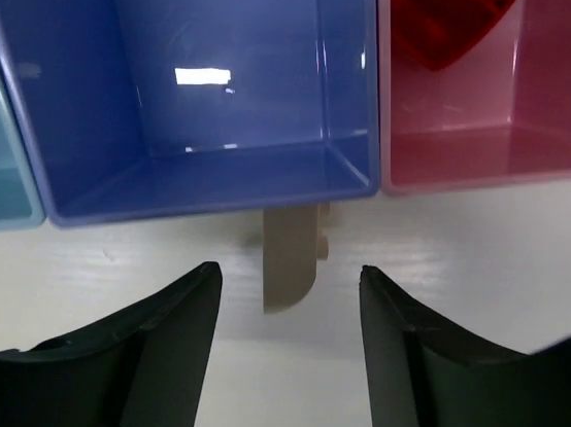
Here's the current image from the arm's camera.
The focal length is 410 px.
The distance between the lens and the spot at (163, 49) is 14.5 centimeters.
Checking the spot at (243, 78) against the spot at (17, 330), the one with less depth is the spot at (243, 78).
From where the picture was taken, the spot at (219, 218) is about 16.9 centimeters away.
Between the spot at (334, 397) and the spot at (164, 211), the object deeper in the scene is the spot at (334, 397).
